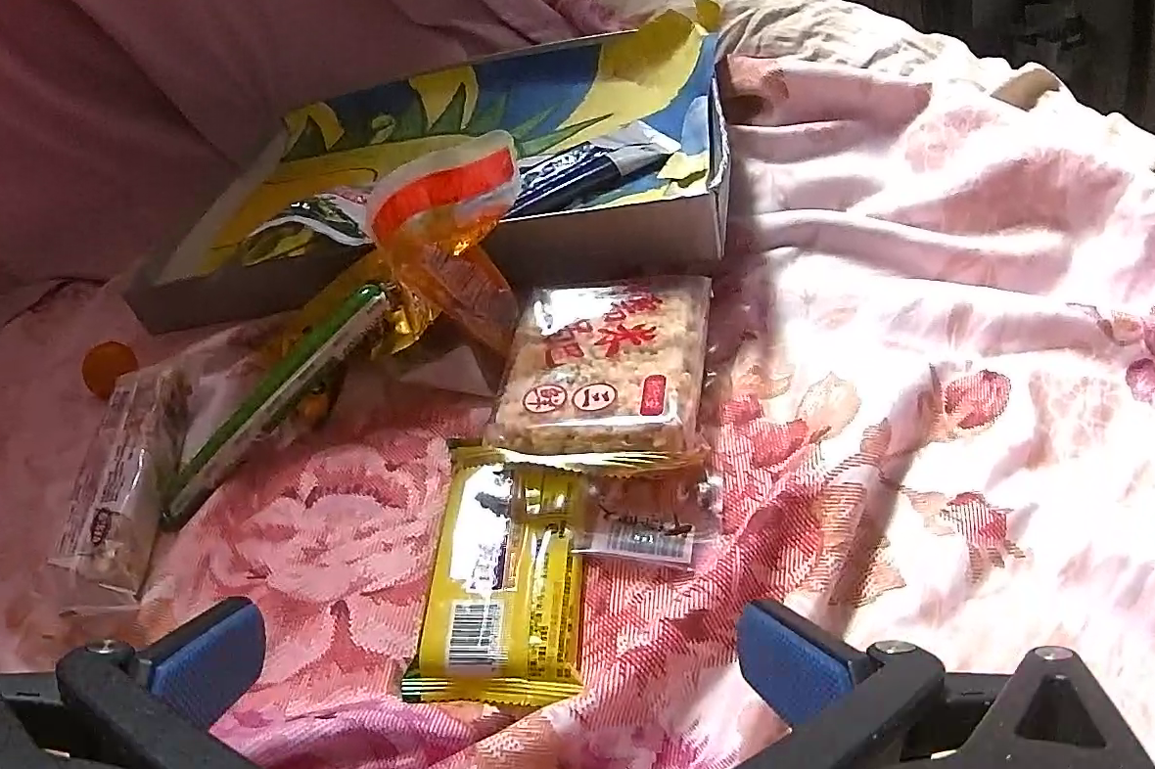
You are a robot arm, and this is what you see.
- After applying np.flipud to the image, which would appear higher, the rice-cracker pack @ (606, 371) or the orange-and-white packet @ (444, 195)?
= the rice-cracker pack
- If you spun the picture half a turn, which of the yellow bar @ (508, 586) or the orange-and-white packet @ (444, 195) would sit higher in the frame?
= the yellow bar
